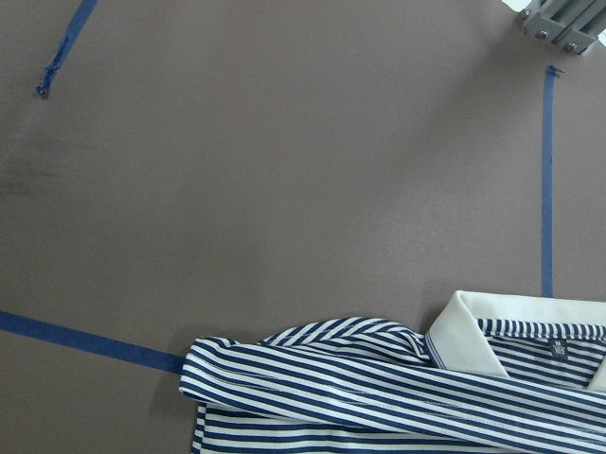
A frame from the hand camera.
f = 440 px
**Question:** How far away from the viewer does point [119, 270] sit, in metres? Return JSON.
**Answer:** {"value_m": 0.275}

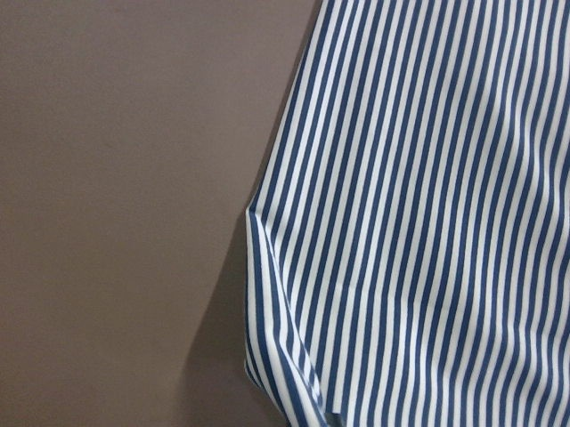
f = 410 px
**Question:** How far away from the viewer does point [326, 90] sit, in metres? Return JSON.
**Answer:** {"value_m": 0.200}

